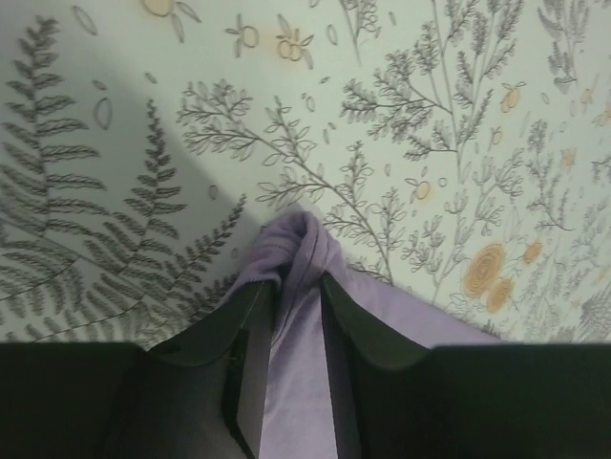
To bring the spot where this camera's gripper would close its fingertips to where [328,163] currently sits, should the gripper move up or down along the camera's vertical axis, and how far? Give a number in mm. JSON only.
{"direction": "up", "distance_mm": 45}

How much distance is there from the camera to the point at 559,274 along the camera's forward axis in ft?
1.013

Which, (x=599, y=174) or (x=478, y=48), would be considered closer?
(x=478, y=48)

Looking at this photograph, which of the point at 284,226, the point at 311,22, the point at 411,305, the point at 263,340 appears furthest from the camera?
the point at 411,305

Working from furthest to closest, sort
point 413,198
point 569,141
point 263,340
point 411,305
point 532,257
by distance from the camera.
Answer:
point 532,257, point 569,141, point 411,305, point 413,198, point 263,340

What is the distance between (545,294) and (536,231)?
8.4cm

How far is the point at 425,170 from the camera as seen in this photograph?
17.6 centimetres

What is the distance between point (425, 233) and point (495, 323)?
137 millimetres

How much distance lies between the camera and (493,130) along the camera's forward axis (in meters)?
0.190

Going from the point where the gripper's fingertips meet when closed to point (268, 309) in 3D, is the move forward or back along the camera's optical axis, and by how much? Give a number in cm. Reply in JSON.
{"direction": "back", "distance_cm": 4.9}

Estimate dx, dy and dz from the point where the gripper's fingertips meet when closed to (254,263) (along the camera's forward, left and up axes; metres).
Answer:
(-0.009, 0.015, 0.007)

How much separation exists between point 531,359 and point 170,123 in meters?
0.107

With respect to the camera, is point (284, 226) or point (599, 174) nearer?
point (284, 226)

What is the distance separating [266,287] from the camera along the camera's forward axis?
12.6 centimetres

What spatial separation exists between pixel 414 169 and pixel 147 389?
0.161 meters

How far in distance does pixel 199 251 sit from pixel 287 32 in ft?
0.257

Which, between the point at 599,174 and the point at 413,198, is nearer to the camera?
the point at 413,198

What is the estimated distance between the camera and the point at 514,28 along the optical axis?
17.0cm

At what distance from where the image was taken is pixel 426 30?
14.5 cm

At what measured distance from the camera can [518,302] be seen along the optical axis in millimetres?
288

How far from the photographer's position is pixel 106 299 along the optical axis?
12.2 centimetres

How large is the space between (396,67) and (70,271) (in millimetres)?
136

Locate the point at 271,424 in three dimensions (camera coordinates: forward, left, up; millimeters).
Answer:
(70, 5, -36)

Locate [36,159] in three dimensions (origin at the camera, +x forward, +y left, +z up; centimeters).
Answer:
(9.8, 6.9, 2.0)

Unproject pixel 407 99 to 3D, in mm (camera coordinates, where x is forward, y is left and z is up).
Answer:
(154, -45, 55)

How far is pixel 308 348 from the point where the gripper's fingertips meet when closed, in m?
0.036

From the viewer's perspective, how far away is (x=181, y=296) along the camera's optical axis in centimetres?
13.6
